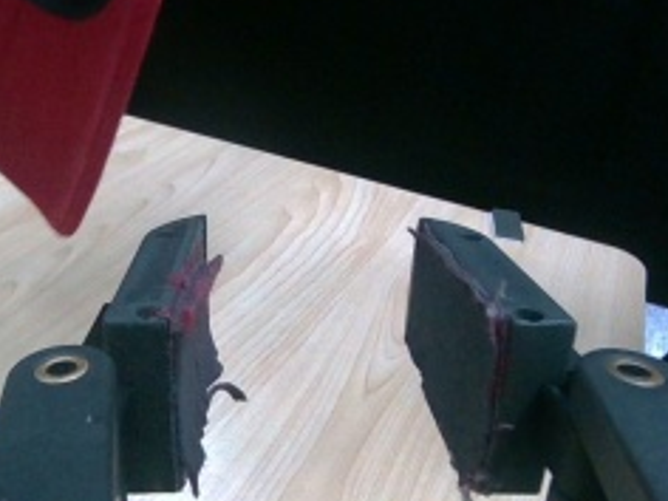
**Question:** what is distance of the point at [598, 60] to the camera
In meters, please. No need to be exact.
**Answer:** 1.12 m

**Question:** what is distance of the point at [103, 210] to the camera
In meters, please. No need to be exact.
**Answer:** 0.45 m

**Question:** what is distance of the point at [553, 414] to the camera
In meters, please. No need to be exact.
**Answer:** 0.08 m

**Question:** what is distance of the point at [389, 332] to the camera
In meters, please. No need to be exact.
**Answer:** 0.37 m

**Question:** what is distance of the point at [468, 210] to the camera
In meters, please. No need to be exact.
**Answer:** 0.51 m

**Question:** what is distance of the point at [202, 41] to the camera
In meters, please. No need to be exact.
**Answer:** 1.39 m

